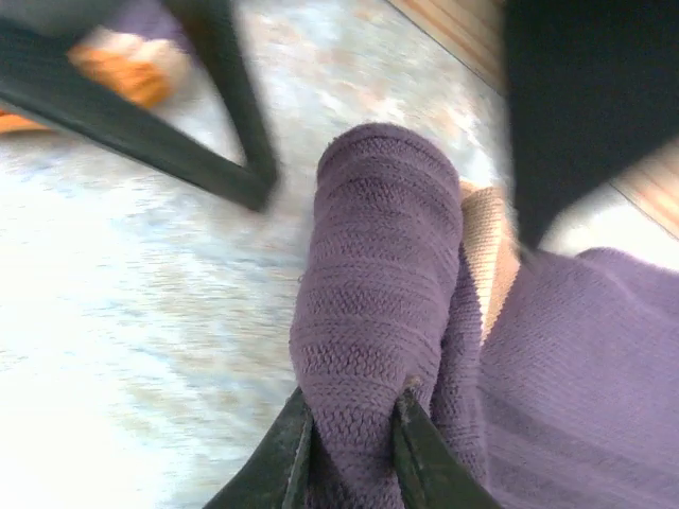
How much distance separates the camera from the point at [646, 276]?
14.6 centimetres
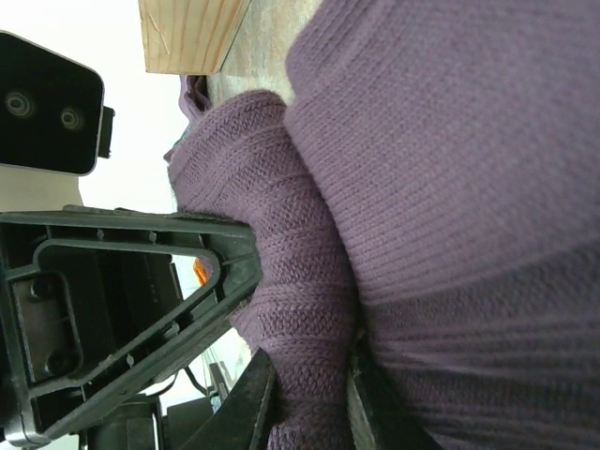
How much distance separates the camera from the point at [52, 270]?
10.5 centimetres
